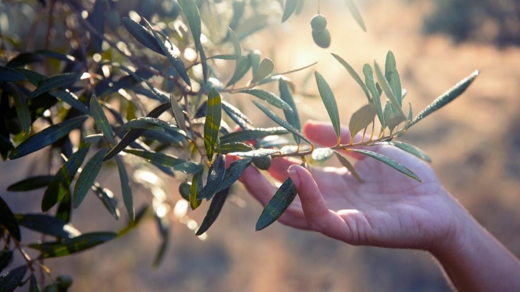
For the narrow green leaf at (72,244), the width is 1.1 centimeters.
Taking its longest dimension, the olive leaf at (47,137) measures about 6.0 centimeters.
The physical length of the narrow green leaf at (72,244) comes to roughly 6.6 centimeters.
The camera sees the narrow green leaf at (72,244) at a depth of 54.2 centimeters.
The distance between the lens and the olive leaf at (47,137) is 49.1 centimeters.
